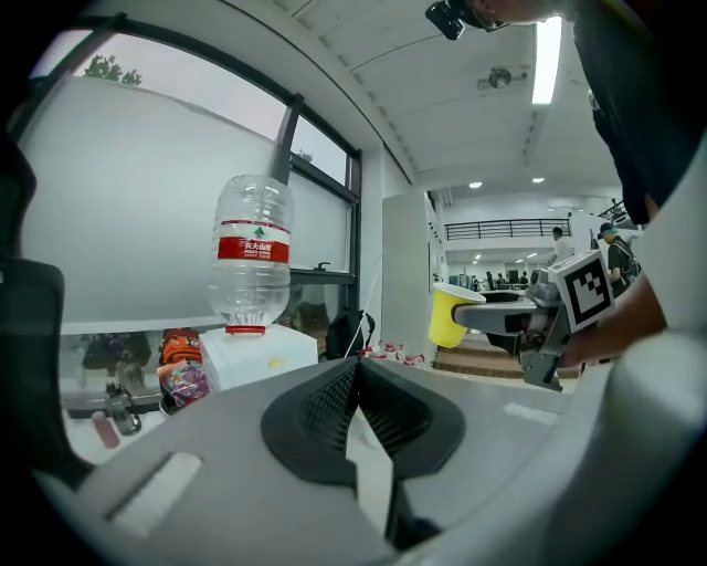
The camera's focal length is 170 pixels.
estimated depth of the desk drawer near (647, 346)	Can't see any desk drawer.
depth to pixel (457, 325)	0.19 metres.
d(pixel (318, 336), pixel (407, 194))	1.51 metres.
